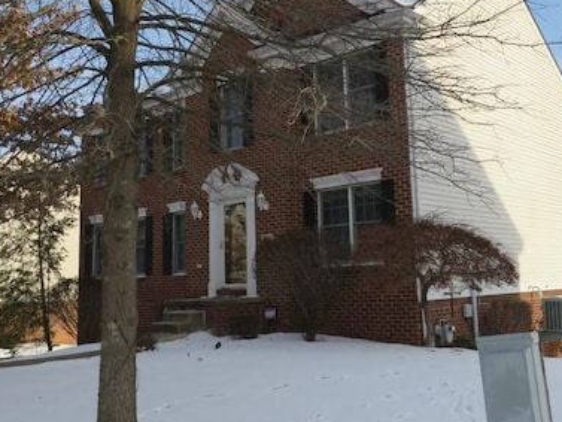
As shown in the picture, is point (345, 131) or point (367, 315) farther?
point (367, 315)

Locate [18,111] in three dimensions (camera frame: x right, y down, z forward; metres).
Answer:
(-2.88, -1.10, 7.72)

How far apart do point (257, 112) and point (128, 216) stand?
1.70m

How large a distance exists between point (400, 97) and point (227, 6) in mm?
4096

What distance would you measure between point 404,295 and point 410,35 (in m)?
7.06

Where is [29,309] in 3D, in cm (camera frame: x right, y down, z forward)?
(-743, 289, 2112)

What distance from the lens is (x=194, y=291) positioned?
16259mm

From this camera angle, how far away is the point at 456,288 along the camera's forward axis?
13007mm

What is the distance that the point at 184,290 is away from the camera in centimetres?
1667

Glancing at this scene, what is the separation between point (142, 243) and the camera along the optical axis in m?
18.6

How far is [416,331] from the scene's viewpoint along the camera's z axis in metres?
12.0

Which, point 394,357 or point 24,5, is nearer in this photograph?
point 24,5

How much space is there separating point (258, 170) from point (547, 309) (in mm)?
6949

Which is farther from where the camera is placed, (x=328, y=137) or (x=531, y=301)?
(x=531, y=301)

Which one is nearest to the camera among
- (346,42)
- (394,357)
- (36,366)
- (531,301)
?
(346,42)

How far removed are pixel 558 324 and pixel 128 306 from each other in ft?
35.8

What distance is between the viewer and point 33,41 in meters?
5.87

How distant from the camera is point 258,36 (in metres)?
6.17

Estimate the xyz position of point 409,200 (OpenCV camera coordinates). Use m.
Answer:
(2.29, -0.19, 12.27)

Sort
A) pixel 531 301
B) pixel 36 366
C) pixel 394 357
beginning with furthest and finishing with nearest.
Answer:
pixel 531 301
pixel 36 366
pixel 394 357

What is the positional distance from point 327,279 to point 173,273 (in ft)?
18.8

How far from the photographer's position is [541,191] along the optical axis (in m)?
16.9

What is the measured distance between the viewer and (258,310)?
47.4 feet
